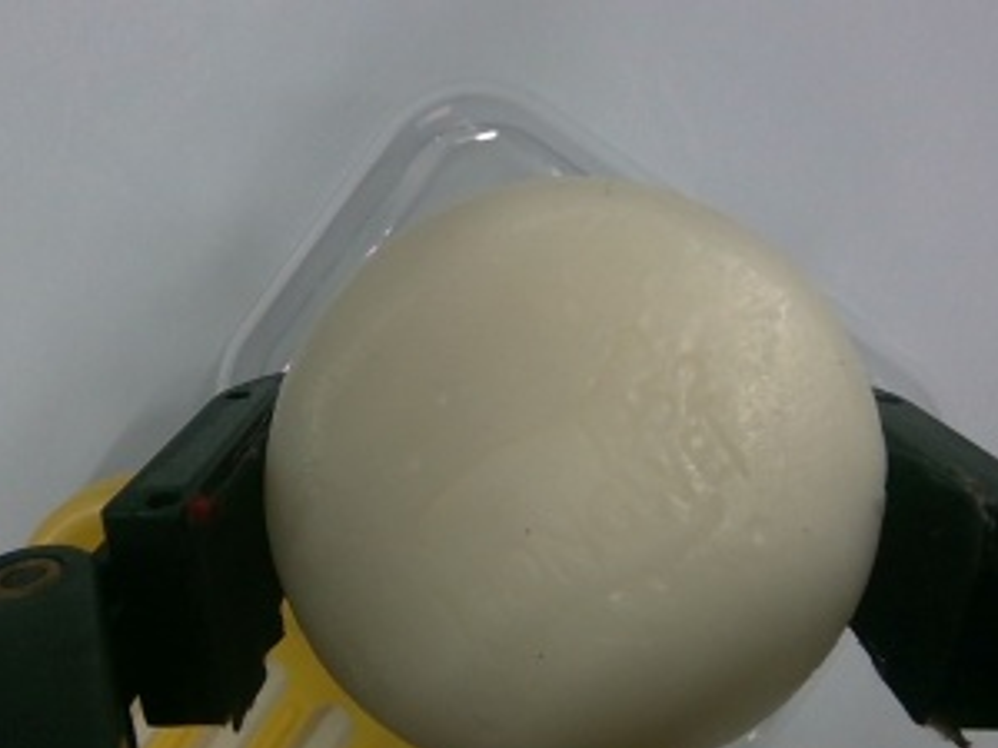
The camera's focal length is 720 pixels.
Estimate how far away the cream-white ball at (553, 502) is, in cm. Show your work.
True span: about 6.3 cm
Edges: (357, 699), (790, 267)
Span in pixels = sqrt((790 - 357)^2 + (699 - 267)^2) = 612 px
Distance = focal length * true span / span in pixels = 720 * 6.3 / 612 = 7.4 cm
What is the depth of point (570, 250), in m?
0.071
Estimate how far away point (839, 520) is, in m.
0.070
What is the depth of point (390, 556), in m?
0.070
